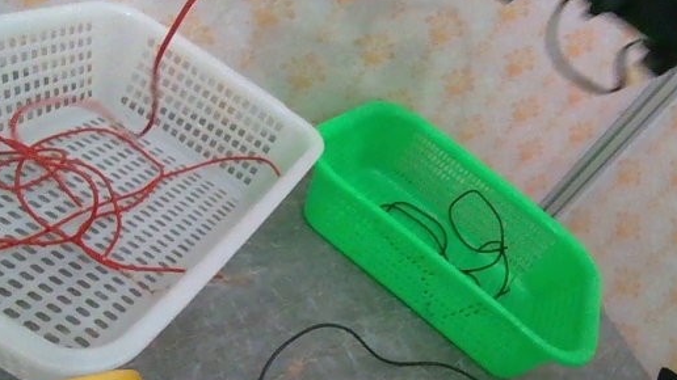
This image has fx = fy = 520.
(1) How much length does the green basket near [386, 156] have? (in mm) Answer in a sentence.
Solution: The overall length of the green basket near [386, 156] works out to 364 millimeters.
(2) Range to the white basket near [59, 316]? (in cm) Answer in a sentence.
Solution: The range from the camera to the white basket near [59, 316] is 36.3 centimeters.
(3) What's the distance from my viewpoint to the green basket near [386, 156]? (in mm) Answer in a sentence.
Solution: The camera sees the green basket near [386, 156] at a depth of 738 millimeters.
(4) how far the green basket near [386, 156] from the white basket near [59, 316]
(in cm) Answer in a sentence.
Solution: The 3D distance between the green basket near [386, 156] and the white basket near [59, 316] comes to 46.3 centimeters.
